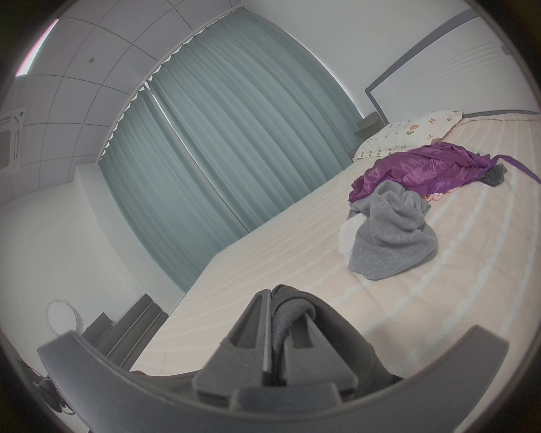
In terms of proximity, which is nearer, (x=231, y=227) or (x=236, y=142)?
(x=236, y=142)

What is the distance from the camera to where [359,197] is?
355mm

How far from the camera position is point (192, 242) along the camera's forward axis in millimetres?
1710

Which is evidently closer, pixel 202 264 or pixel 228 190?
pixel 228 190

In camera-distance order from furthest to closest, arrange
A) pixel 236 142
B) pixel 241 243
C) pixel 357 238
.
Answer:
pixel 236 142
pixel 241 243
pixel 357 238

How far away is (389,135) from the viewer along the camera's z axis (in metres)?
0.60

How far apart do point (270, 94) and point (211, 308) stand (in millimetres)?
1709

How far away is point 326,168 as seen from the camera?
53.00 inches

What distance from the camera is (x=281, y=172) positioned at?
4.571ft

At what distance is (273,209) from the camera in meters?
1.51

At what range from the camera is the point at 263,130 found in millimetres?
1283

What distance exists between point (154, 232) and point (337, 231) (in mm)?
2262

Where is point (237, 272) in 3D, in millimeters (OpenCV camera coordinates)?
(-154, 263, 655)

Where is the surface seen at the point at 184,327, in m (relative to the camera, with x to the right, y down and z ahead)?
(-0.353, 0.453, 0.457)

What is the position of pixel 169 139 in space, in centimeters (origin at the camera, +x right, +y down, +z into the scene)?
(-115.7, -88.9, 135.6)

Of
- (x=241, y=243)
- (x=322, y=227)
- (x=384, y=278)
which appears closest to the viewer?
(x=384, y=278)

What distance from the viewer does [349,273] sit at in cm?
27.0

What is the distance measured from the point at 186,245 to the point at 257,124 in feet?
5.41

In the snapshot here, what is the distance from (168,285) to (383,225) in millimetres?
2640

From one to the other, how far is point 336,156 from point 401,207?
4.417 ft

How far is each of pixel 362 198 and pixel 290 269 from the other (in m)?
0.29

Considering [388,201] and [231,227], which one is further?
[231,227]

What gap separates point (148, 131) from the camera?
1.33 meters
